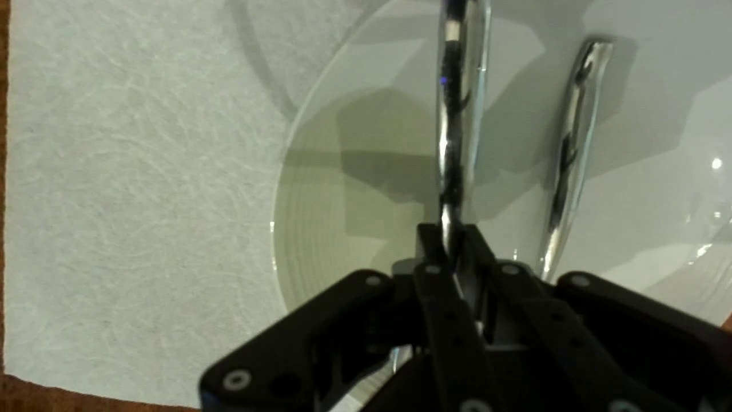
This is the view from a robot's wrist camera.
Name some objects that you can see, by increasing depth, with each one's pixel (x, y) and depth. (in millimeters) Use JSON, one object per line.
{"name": "white paper napkin", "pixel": [147, 142], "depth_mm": 173}
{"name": "white plate", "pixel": [357, 178], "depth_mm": 178}

